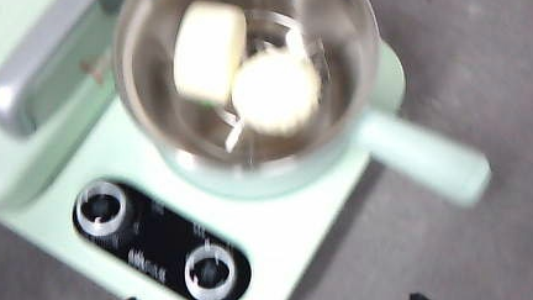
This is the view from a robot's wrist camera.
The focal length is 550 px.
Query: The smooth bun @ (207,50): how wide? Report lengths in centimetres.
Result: 4.1cm
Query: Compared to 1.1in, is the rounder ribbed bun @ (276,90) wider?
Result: Yes
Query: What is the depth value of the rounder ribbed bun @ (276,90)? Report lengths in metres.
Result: 0.332m
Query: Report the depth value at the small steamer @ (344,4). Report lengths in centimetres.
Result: 31.4cm
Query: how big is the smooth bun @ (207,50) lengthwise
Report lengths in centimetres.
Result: 6.1cm
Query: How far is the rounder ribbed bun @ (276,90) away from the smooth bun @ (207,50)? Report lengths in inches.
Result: 1.9in
